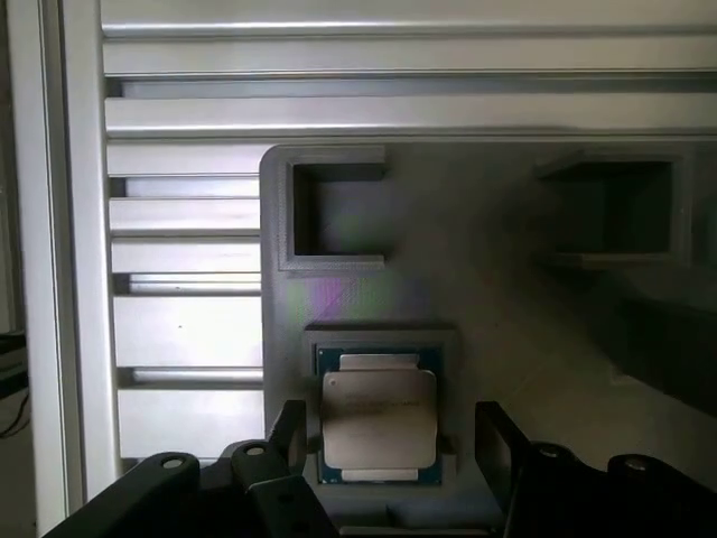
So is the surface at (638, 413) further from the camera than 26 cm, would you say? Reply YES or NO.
NO
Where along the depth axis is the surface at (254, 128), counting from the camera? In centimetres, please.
I'd say 17.4 cm.
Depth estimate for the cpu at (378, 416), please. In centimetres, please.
I'd say 16.0 cm.
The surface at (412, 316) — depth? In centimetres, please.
The surface at (412, 316) sits about 17.2 cm away.
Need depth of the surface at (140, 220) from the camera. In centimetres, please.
The depth is 17.9 cm.
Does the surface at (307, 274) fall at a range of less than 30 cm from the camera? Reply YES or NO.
YES
